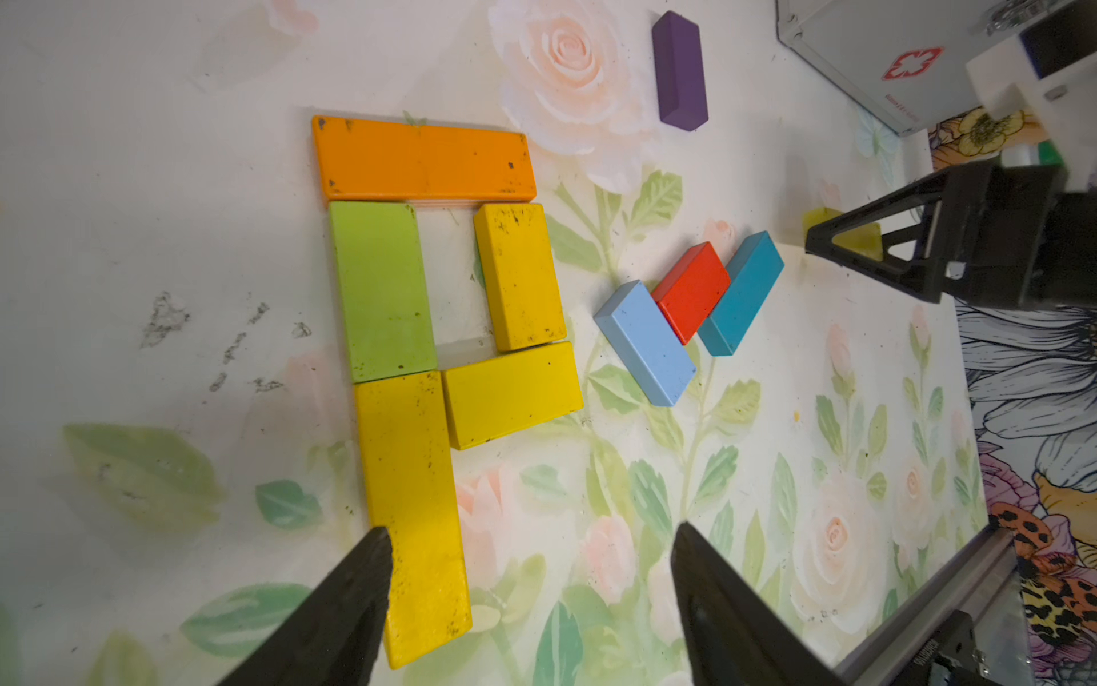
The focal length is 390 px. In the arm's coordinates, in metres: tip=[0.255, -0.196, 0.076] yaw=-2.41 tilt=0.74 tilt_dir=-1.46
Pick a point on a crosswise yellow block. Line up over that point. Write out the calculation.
Crosswise yellow block: pixel (513, 395)
Where the gripper would land: (454, 482)
Error right in the image ≈ 0.019 m
Error up in the image ≈ 0.034 m
Image right, in the arm's axes = (cos(yaw), sin(yaw)) = (cos(-2.41), sin(-2.41)) = (-0.744, -0.668)
Image up, in the arm's axes = (-sin(yaw), cos(yaw)) = (0.668, -0.744)
Move = error right × image right + error up × image up = 0.019 × (-0.744, -0.668) + 0.034 × (0.668, -0.744) = (0.009, -0.038) m
New position = tip + move = (0.255, -0.196) + (0.009, -0.038) = (0.264, -0.234) m
Length of the move = √(0.009² + (-0.038)²) = 0.039 m
Lined up before moving (within 0.02 m)? 0.039 ≥ 0.02, so no
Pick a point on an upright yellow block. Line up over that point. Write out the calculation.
Upright yellow block: pixel (519, 276)
Where the gripper would land: (454, 482)
Error right in the image ≈ 0.023 m
Error up in the image ≈ 0.081 m
Image right, in the arm's axes = (cos(yaw), sin(yaw)) = (cos(-2.41), sin(-2.41)) = (-0.744, -0.668)
Image up, in the arm's axes = (-sin(yaw), cos(yaw)) = (0.668, -0.744)
Move = error right × image right + error up × image up = 0.023 × (-0.744, -0.668) + 0.081 × (0.668, -0.744) = (0.037, -0.076) m
New position = tip + move = (0.255, -0.196) + (0.037, -0.076) = (0.292, -0.272) m
Length of the move = √(0.037² + (-0.076)²) = 0.085 m
Lined up before moving (within 0.02 m)? 0.085 ≥ 0.02, so no
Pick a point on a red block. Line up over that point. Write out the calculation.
Red block: pixel (692, 290)
Where the gripper would land: (454, 482)
Error right in the image ≈ 0.133 m
Error up in the image ≈ 0.087 m
Image right, in the arm's axes = (cos(yaw), sin(yaw)) = (cos(-2.41), sin(-2.41)) = (-0.744, -0.668)
Image up, in the arm's axes = (-sin(yaw), cos(yaw)) = (0.668, -0.744)
Move = error right × image right + error up × image up = 0.133 × (-0.744, -0.668) + 0.087 × (0.668, -0.744) = (-0.041, -0.154) m
New position = tip + move = (0.255, -0.196) + (-0.041, -0.154) = (0.214, -0.350) m
Length of the move = √((-0.041)² + (-0.154)²) = 0.159 m
Lined up before moving (within 0.02 m)? 0.159 ≥ 0.02, so no
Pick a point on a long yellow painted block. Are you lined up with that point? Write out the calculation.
Long yellow painted block: pixel (413, 510)
Where the gripper would land: (454, 482)
Error right in the image ≈ -0.019 m
Error up in the image ≈ -0.003 m
Image right, in the arm's axes = (cos(yaw), sin(yaw)) = (cos(-2.41), sin(-2.41)) = (-0.744, -0.668)
Image up, in the arm's axes = (-sin(yaw), cos(yaw)) = (0.668, -0.744)
Move = error right × image right + error up × image up = -0.019 × (-0.744, -0.668) + (-0.003) × (0.668, -0.744) = (0.012, 0.015) m
New position = tip + move = (0.255, -0.196) + (0.012, 0.015) = (0.267, -0.181) m
Length of the move = √(0.012² + 0.015²) = 0.019 m
Lined up (within 0.02 m)? 0.019 < 0.02, so yes
